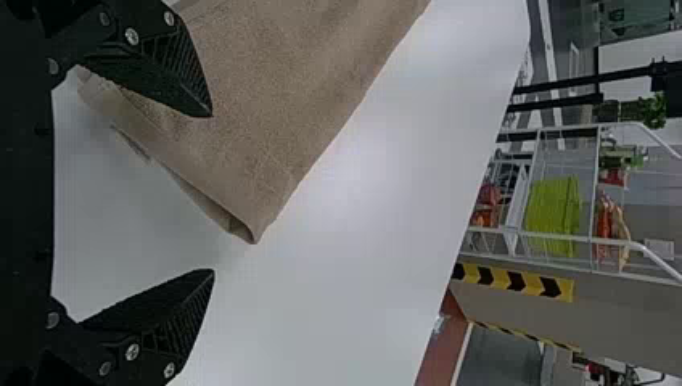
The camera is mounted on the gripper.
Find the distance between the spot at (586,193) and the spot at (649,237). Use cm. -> 54.3 centimetres or so.
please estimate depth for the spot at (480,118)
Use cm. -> Roughly 71.5 centimetres.
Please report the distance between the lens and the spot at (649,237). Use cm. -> Estimated at 199.7 centimetres.
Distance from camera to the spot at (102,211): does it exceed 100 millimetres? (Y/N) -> Y.
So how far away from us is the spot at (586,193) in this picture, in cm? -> Estimated at 185.7 centimetres.
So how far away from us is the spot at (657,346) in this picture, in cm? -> The camera is 197.5 centimetres from the spot at (657,346).
